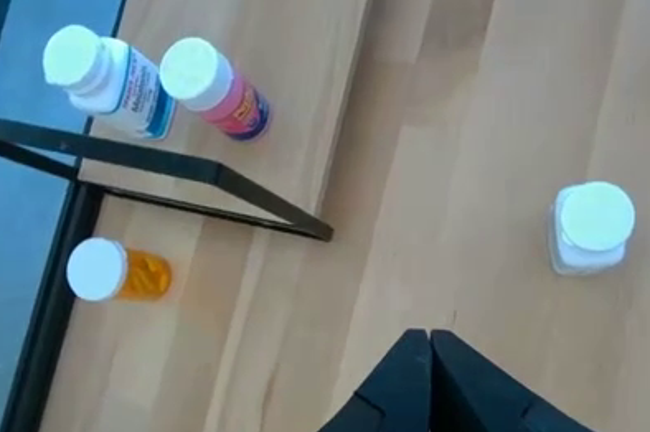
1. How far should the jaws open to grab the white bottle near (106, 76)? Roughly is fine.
About 5 centimeters, judging by the image.
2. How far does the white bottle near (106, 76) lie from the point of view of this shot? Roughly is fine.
The camera is 33 centimeters from the white bottle near (106, 76).
